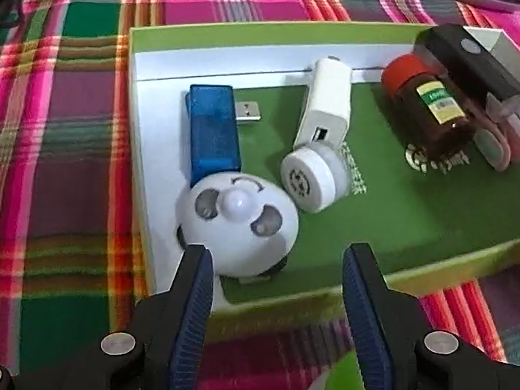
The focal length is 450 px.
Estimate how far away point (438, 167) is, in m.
0.226
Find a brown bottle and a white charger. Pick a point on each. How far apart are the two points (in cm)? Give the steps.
Brown bottle: pixel (427, 110), depth ≈ 21.5 cm
White charger: pixel (325, 120), depth ≈ 19.5 cm
Difference in the image plane ≈ 5.4 cm
Depth difference = 21.5 - 19.5 = 2.0 cm
Straight-line distance = √(difference in the image plane² + depth difference²) = √(5.4² + 2.0²) = 5.8 cm
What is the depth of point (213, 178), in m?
0.176
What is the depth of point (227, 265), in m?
0.162
